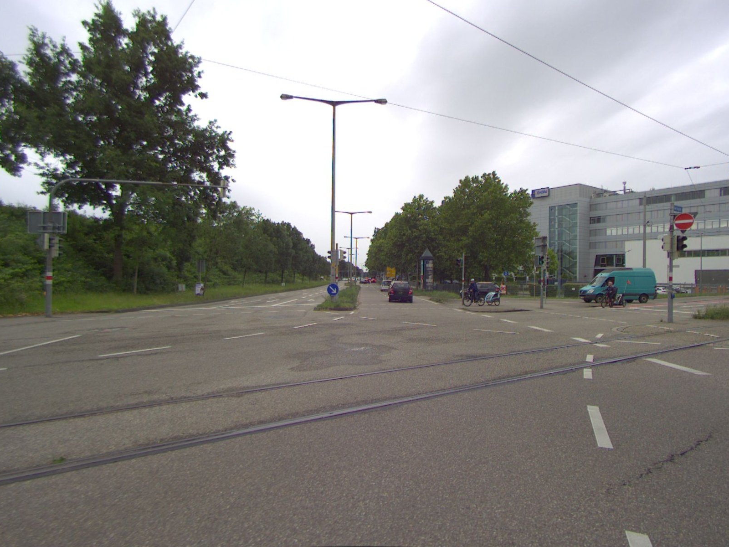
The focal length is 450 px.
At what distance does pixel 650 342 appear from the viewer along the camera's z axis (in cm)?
986

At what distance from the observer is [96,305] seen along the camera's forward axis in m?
20.8

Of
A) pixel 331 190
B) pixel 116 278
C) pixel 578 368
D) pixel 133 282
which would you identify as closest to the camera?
pixel 578 368

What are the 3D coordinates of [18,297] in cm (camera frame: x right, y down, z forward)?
(-1518, 102, 1968)

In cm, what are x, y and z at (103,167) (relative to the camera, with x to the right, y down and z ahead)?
(-1864, -723, 3205)

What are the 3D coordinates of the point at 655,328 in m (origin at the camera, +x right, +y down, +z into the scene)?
(7.92, 1.45, 12.21)

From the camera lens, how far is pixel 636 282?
120ft

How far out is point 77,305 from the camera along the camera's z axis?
20.5m

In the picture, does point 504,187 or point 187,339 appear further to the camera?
point 504,187

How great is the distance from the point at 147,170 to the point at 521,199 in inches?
1750

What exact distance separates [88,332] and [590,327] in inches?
520

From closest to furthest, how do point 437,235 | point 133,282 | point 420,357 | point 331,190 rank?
1. point 420,357
2. point 331,190
3. point 133,282
4. point 437,235

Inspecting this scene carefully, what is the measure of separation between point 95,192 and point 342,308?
1070 inches

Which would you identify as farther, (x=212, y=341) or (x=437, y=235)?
(x=437, y=235)

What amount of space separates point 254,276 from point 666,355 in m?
74.9

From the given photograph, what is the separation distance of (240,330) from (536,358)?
23.7ft

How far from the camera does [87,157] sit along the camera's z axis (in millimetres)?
30717

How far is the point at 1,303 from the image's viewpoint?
62.2 ft

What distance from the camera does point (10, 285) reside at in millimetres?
19534

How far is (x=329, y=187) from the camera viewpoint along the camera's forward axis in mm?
22353

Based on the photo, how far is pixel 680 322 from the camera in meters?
13.6

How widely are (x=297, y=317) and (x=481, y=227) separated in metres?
46.5

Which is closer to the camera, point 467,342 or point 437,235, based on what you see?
point 467,342
